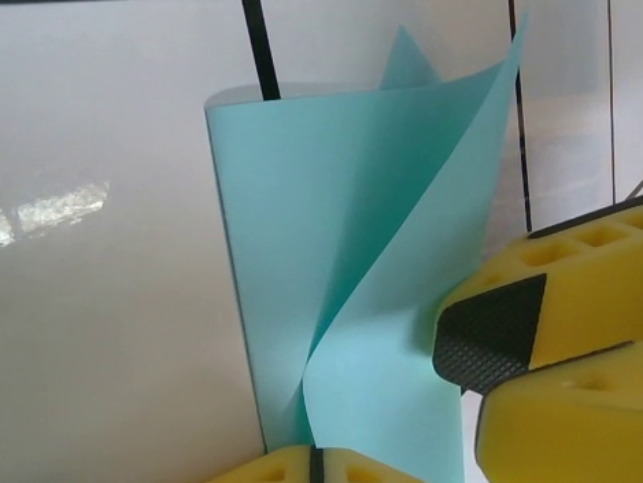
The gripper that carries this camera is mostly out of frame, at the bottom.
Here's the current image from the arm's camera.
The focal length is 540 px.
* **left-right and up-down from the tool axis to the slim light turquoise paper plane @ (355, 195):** right: 0.7 centimetres, up: 4.0 centimetres
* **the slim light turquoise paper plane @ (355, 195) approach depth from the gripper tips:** 3.2 centimetres
